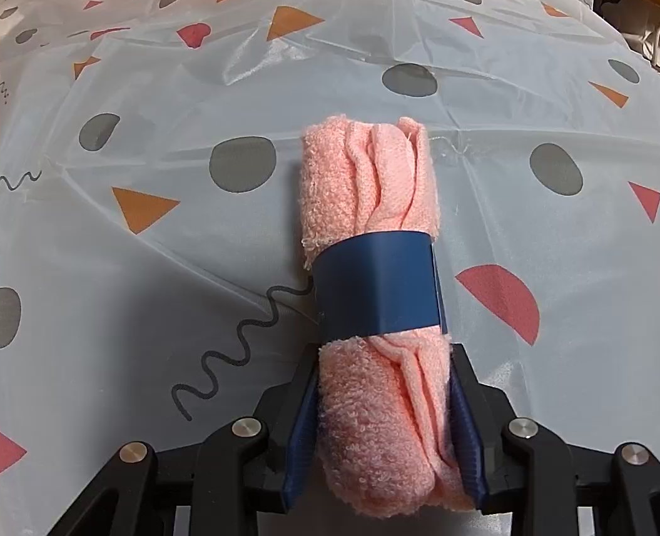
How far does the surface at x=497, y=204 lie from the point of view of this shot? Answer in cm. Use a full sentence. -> From the viewpoint of this photo, the surface at x=497, y=204 is 15.5 centimetres away.
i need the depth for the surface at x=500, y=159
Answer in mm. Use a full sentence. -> Relative to the camera, the surface at x=500, y=159 sits at a depth of 166 millimetres.
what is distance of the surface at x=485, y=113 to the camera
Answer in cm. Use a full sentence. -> From the viewpoint of this photo, the surface at x=485, y=113 is 17.9 centimetres away.
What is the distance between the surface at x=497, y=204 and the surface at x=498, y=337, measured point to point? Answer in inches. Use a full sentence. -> Measured point to point, the surface at x=497, y=204 and the surface at x=498, y=337 are 2.4 inches apart.
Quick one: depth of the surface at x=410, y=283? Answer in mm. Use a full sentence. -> The surface at x=410, y=283 is at a depth of 100 millimetres.
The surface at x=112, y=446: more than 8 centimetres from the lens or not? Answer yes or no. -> yes
